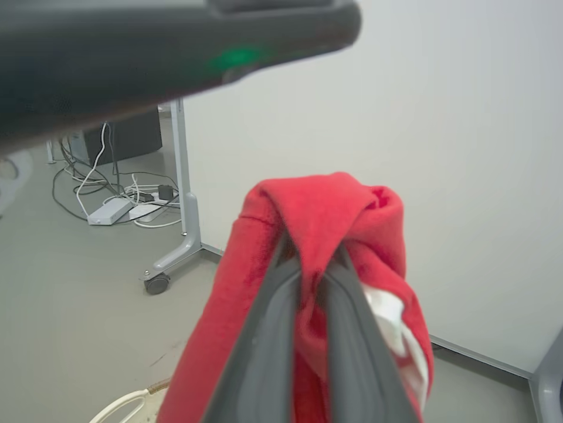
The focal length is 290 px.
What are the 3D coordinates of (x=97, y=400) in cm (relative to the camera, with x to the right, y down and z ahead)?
(-35.9, 36.9, 58.4)

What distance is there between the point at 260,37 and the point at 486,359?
77.7 centimetres

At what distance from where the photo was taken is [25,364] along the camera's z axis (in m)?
0.650

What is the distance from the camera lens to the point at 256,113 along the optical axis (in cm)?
67.1

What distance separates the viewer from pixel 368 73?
51.0cm

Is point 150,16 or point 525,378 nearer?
point 150,16

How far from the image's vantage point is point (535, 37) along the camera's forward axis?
0.365 meters

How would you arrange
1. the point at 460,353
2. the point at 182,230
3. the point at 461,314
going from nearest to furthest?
the point at 461,314
the point at 460,353
the point at 182,230

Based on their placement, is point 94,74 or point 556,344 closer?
point 94,74

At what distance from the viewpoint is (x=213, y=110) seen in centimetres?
73.7

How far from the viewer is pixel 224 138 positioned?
0.751 metres

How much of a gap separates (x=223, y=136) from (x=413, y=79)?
1.531 ft

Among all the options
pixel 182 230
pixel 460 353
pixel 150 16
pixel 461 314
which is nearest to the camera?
pixel 150 16

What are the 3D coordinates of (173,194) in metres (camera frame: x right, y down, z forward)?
(-0.492, -0.080, 1.382)

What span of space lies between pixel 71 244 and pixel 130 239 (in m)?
0.189

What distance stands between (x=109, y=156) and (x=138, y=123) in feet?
1.221

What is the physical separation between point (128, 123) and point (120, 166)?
29.7 cm

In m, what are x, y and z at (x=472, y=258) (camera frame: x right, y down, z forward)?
(0.372, 0.092, 0.522)

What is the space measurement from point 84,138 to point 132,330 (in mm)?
1287

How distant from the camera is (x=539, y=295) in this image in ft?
1.562

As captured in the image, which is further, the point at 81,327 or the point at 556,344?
the point at 81,327

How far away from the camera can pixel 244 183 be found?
0.766 meters

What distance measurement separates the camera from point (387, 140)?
53.2 centimetres
